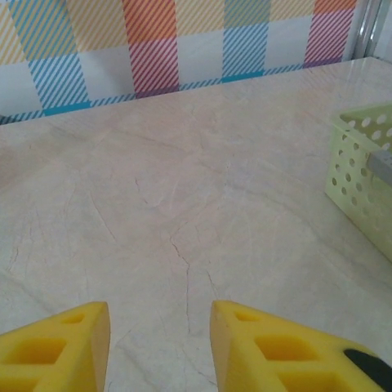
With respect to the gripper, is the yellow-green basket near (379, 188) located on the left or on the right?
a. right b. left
a.
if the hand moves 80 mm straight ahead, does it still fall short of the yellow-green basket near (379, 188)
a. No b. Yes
b.
